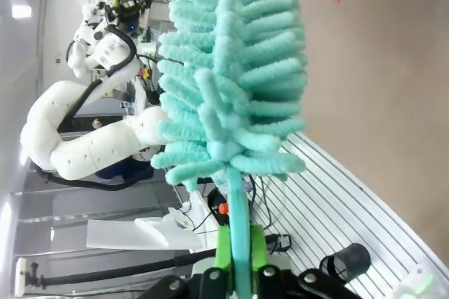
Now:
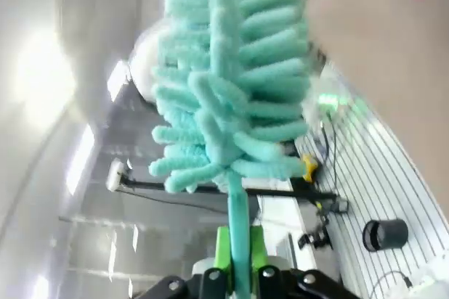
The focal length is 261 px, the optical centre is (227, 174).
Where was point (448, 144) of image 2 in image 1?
[410, 157]
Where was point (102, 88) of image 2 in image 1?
[9, 152]
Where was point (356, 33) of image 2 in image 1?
hidden
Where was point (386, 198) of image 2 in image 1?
[334, 224]
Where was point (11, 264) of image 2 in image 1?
out of view
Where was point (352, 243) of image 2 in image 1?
hidden
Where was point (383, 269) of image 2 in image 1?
hidden
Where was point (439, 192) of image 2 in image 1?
[410, 214]
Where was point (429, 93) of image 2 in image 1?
[374, 104]
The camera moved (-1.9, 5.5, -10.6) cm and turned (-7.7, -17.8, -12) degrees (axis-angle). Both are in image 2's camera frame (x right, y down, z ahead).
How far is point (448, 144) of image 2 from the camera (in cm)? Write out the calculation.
Match in image 1: (410, 157)
Lens distortion: too large to triangulate
Depth by eye ≈ 31.8 cm
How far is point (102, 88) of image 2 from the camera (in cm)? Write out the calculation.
Match in image 1: (9, 152)
Lens distortion: too large to triangulate
Depth by eye ≈ 356.3 cm
